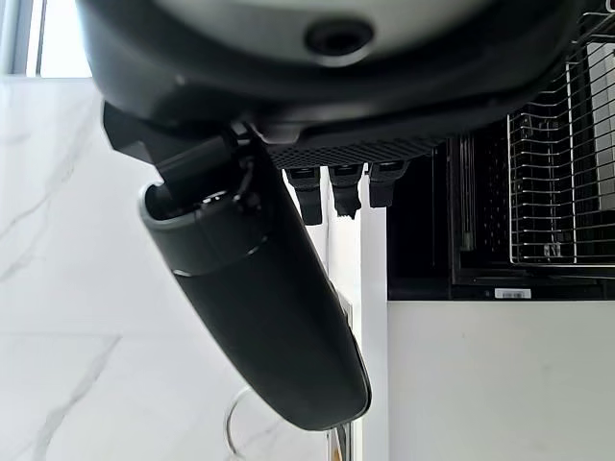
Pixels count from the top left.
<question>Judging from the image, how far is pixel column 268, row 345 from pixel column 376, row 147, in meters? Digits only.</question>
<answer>0.056</answer>
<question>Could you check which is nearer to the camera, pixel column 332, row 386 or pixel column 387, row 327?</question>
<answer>pixel column 332, row 386</answer>
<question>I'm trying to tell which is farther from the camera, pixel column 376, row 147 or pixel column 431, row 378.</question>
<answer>pixel column 431, row 378</answer>
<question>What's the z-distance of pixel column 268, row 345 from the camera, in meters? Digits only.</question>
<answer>0.062</answer>
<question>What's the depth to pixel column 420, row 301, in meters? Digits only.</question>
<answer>0.432</answer>
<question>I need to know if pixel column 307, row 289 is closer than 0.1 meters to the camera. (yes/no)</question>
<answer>yes</answer>
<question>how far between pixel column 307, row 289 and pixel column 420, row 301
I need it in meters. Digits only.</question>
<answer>0.416</answer>
